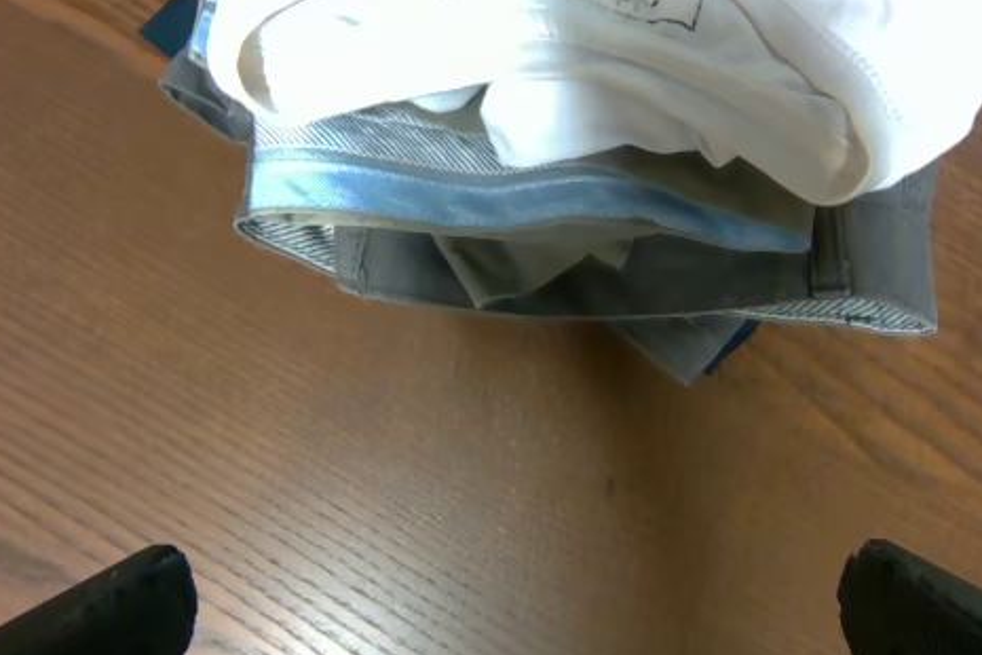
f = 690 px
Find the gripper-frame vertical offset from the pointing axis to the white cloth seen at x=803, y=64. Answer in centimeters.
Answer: 5.6 up
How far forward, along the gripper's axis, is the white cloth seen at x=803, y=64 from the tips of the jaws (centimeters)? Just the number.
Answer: 13.8
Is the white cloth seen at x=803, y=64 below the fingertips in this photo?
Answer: no
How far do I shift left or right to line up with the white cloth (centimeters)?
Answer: 8.1 to the right
